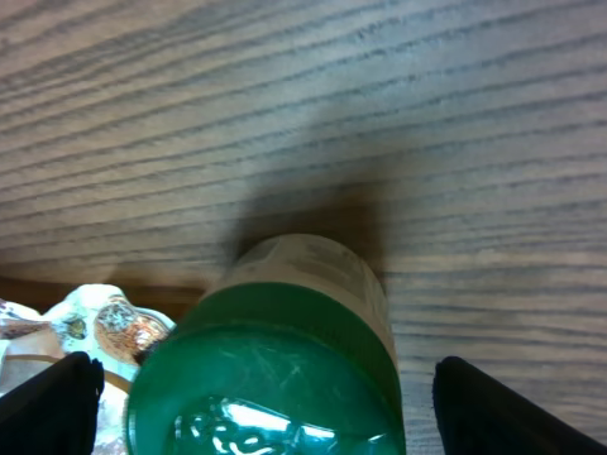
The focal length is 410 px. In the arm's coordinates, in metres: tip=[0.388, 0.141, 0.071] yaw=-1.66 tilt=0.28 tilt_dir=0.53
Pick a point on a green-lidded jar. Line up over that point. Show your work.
Green-lidded jar: at (267, 381)
Where the gripper would land: (275, 376)
Gap right in the picture ≈ 0.001 m
Gap up in the picture ≈ 0.005 m
Picture right, in the arm's axes = (cos(yaw), sin(yaw)) = (cos(-1.66), sin(-1.66)) = (-0.089, -0.996)
Picture up, in the arm's axes = (-sin(yaw), cos(yaw)) = (0.996, -0.089)
Move = gap right × picture right + gap up × picture up = 0.001 × (-0.089, -0.996) + 0.005 × (0.996, -0.089) = (0.005, -0.001) m
Target = tip + move = (0.388, 0.141) + (0.005, -0.001) = (0.393, 0.140) m
Length of the move = √(0.005² + (-0.001)²) = 0.005 m
Lined up already (within 0.02 m)? 0.005 < 0.02, so yes
